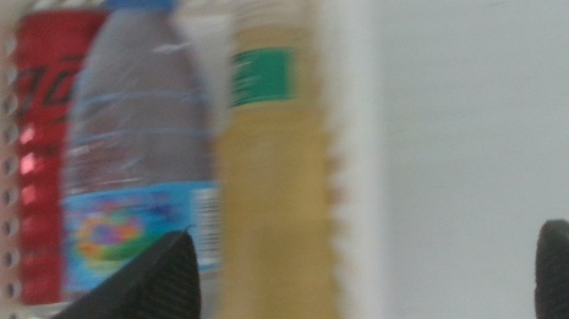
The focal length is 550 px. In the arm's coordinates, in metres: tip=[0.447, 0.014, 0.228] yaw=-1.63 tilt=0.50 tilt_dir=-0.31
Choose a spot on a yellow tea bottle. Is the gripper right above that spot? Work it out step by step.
Yellow tea bottle: pixel (277, 186)
Where the gripper would land: (321, 228)
Gap right in the picture ≈ -0.019 m
Gap up in the picture ≈ 0.020 m
Picture right, in the arm's axes = (cos(yaw), sin(yaw)) = (cos(-1.63), sin(-1.63)) = (-0.059, -0.998)
Picture up, in the arm's axes = (-sin(yaw), cos(yaw)) = (0.998, -0.059)
Move = gap right × picture right + gap up × picture up = -0.019 × (-0.059, -0.998) + 0.020 × (0.998, -0.059) = (0.021, 0.018) m
Target = tip + move = (0.447, 0.014) + (0.021, 0.018) = (0.468, 0.032) m
Distance to move = √(0.021² + 0.018²) = 0.028 m
Lined up (within 0.02 m)? 0.028 ≥ 0.02, so no
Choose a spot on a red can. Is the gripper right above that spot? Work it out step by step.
Red can: pixel (43, 150)
Where the gripper would land: (321, 228)
Gap right in the picture ≈ -0.139 m
Gap up in the picture ≈ 0.043 m
Picture right, in the arm's axes = (cos(yaw), sin(yaw)) = (cos(-1.63), sin(-1.63)) = (-0.059, -0.998)
Picture up, in the arm's axes = (-sin(yaw), cos(yaw)) = (0.998, -0.059)
Move = gap right × picture right + gap up × picture up = -0.139 × (-0.059, -0.998) + 0.043 × (0.998, -0.059) = (0.051, 0.136) m
Target = tip + move = (0.447, 0.014) + (0.051, 0.136) = (0.498, 0.150) m
Distance to move = √(0.051² + 0.136²) = 0.145 m
Lined up (within 0.02 m)? 0.145 ≥ 0.02, so no
